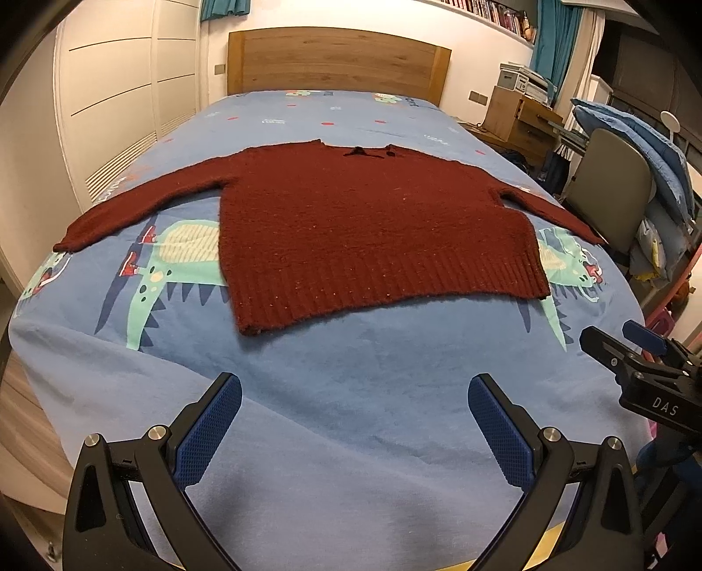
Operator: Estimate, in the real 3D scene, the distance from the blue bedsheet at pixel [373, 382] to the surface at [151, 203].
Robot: Approximately 44.1 cm.
